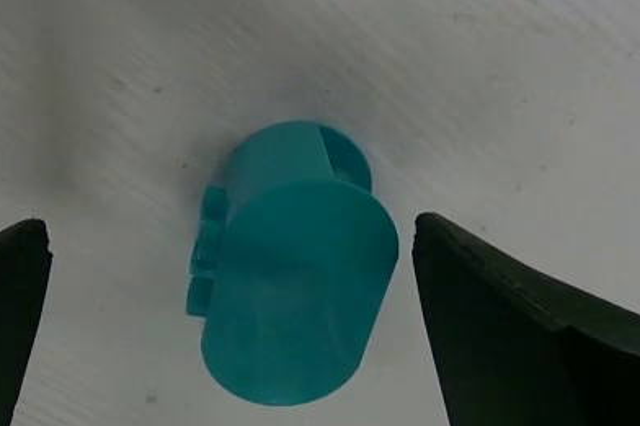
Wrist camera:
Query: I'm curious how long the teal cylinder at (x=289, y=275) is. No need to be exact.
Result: Best guess, 0.07 m.
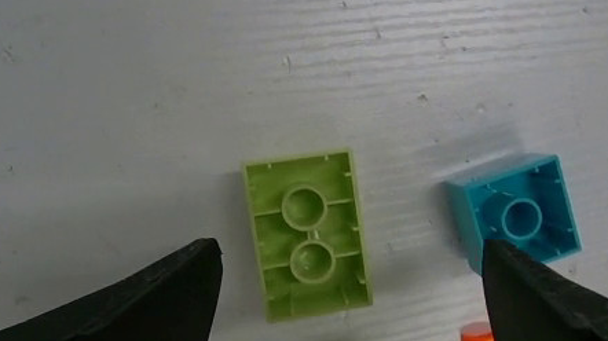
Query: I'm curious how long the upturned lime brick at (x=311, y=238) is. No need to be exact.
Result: Best guess, 0.05 m.
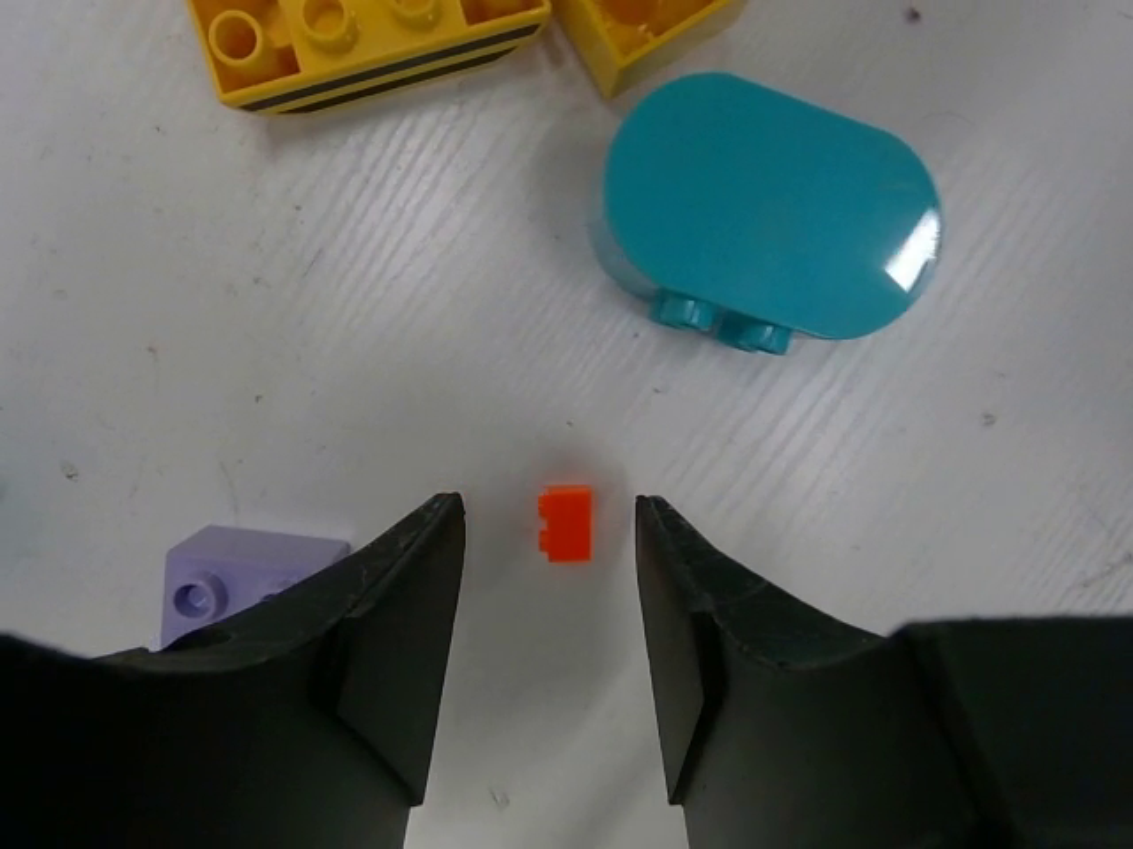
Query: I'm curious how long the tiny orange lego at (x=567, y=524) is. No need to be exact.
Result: Best guess, 0.02 m.
